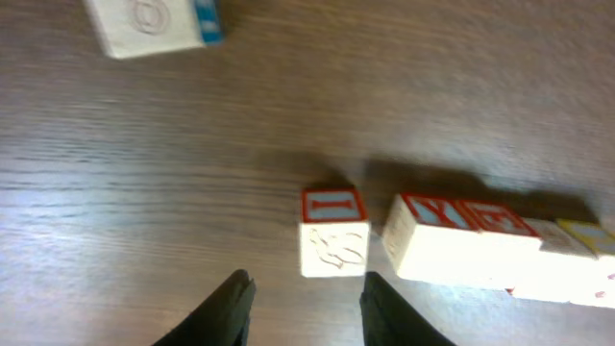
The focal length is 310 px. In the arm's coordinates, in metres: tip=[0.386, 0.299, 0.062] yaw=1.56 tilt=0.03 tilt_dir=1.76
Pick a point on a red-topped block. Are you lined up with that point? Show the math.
Red-topped block: at (334, 231)
Where the gripper would land: (302, 204)
Gap right in the image: about 0.014 m
Gap up in the image: about -0.007 m
Image right, in the arm's axes = (cos(yaw), sin(yaw)) = (cos(1.56), sin(1.56)) = (0.011, 1.000)
Image up, in the arm's axes = (-sin(yaw), cos(yaw)) = (-1.000, 0.011)
Move = gap right * image right + gap up * image up = 0.014 * (0.011, 1.000) + (-0.007) * (-1.000, 0.011) = (0.007, 0.014) m
New position = tip + move = (0.386, 0.299) + (0.007, 0.014) = (0.393, 0.313) m
Length of the move = sqrt(0.007^2 + 0.014^2) = 0.016 m
Lined up (within 0.02 m)? 0.016 < 0.02, so yes
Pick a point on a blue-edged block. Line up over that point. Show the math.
Blue-edged block: at (154, 23)
Where the gripper would land: (302, 204)
Gap right in the image: about -0.046 m
Gap up in the image: about 0.073 m
Image right, in the arm's axes = (cos(yaw), sin(yaw)) = (cos(1.56), sin(1.56)) = (0.011, 1.000)
Image up, in the arm's axes = (-sin(yaw), cos(yaw)) = (-1.000, 0.011)
Move = gap right * image right + gap up * image up = -0.046 * (0.011, 1.000) + 0.073 * (-1.000, 0.011) = (-0.074, -0.045) m
New position = tip + move = (0.386, 0.299) + (-0.074, -0.045) = (0.312, 0.254) m
Length of the move = sqrt((-0.074)^2 + (-0.045)^2) = 0.087 m
Lined up to begin with (within 0.02 m)? 0.087 >= 0.02, so no
